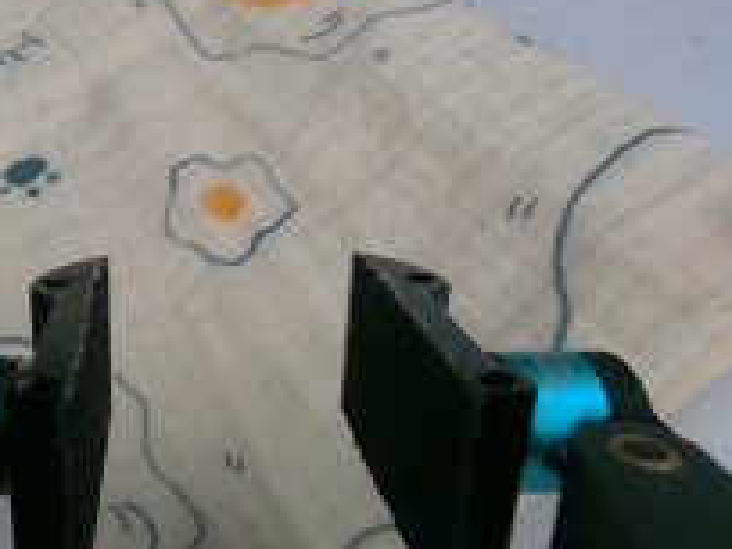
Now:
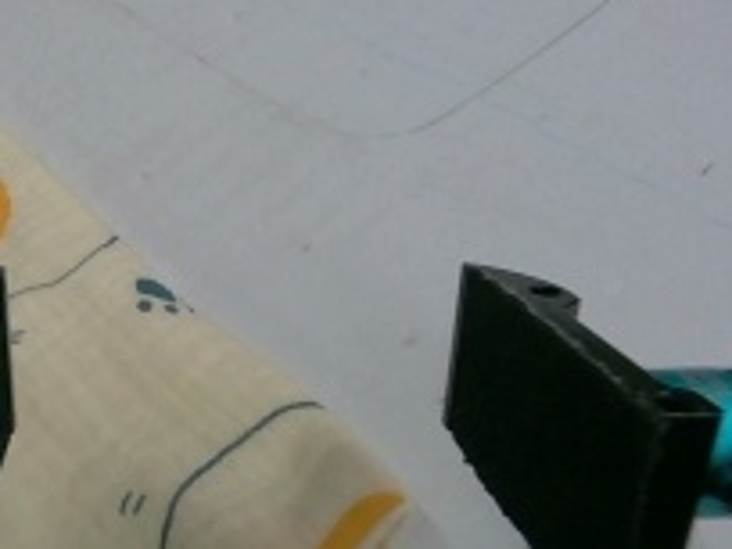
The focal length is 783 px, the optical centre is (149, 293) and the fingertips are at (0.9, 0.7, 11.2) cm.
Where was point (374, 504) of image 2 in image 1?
out of view
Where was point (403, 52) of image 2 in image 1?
out of view
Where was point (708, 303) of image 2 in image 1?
out of view
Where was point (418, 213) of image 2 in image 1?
out of view
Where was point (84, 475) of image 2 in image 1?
[464, 182]
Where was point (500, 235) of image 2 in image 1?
out of view
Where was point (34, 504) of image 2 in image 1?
[410, 212]
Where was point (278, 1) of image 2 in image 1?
out of view
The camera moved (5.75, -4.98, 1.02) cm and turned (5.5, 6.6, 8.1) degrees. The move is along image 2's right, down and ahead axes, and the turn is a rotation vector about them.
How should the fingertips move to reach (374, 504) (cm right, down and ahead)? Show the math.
In image 1: out of view, so can't triangulate
Depth by eye ≈ 13.7 cm
Right of the camera = (x - centre x) · depth / focal length = (374 - 149) · 13.7 / 783 = 3.9 cm
Down from the camera = (y - centre y) · depth / focal length = (504 - 293) · 13.7 / 783 = 3.7 cm
From the fingertips = (right, down, depth) - fingertips = (3.9, 3.7, 13.7) - (0.9, 0.7, 11.2) = (3.0, 3.0, 2.5) cm
Would closing now pinch that exact spot? no
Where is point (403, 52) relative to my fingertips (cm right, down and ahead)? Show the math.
In image 1: out of view, so can't triangulate
Depth by eye ≈ 22.5 cm
Right of the camera = (x - centre x) · depth / focal length = (403 - 149) · 22.5 / 783 = 7.3 cm
Down from the camera = (y - centre y) · depth / focal length = (52 - 293) · 22.5 / 783 = -6.9 cm
From the fingertips = (right, down, depth) - fingertips = (7.3, -6.9, 22.5) - (0.9, 0.7, 11.2) = (6.4, -7.6, 11.3) cm
Would closing now pinch that exact spot? no
